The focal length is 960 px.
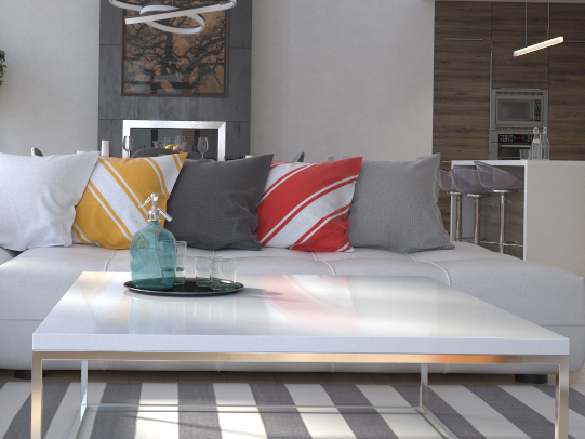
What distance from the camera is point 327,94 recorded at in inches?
387

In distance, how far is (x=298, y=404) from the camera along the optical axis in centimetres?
317

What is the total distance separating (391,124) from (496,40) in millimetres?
1390

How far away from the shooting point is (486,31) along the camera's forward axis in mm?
9999

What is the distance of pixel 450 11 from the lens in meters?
9.94

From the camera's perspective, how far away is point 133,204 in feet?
13.0

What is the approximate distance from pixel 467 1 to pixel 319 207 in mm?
6515

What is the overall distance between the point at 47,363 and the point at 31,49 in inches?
264

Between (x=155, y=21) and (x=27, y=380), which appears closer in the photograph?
(x=27, y=380)

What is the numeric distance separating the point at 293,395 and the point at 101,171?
1.38 m

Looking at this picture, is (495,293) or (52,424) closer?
(52,424)

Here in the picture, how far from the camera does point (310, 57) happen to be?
9790 millimetres

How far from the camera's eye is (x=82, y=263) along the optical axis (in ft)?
11.3

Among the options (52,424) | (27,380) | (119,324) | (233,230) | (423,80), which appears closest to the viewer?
(119,324)

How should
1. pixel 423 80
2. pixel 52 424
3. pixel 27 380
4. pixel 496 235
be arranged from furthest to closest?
pixel 423 80
pixel 496 235
pixel 27 380
pixel 52 424

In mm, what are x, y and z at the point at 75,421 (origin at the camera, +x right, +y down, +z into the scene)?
(-637, 591, 2800)

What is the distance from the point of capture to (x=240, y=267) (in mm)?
3487

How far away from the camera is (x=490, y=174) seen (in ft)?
23.5

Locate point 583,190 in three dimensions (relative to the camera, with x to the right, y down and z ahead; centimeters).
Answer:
(206, -21, 704)

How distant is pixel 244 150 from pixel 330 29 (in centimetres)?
157

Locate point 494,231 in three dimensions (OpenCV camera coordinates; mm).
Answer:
(1685, 98, 8267)

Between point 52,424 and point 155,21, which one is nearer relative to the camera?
point 52,424

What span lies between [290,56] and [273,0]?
1.97ft
